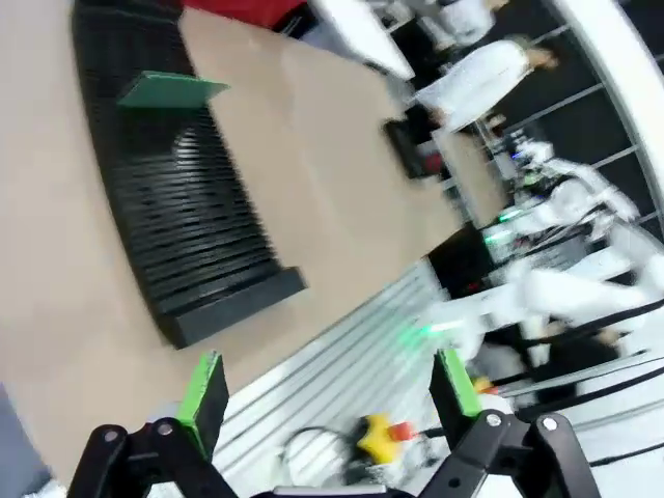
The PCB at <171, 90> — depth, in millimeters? 372 millimeters
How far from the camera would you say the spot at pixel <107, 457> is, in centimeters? 8 centimeters
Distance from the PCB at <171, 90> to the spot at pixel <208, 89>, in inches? 2 inches
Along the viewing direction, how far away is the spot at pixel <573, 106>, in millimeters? 3751 millimeters
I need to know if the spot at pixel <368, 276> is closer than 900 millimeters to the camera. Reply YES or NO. YES
